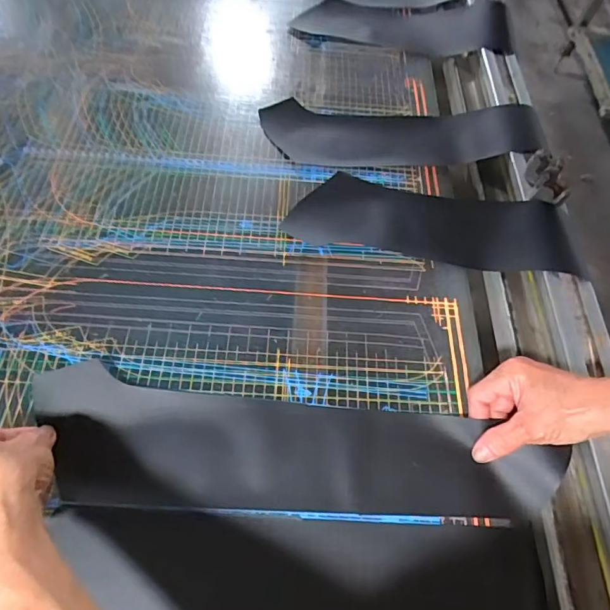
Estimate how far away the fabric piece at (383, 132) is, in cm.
60.4
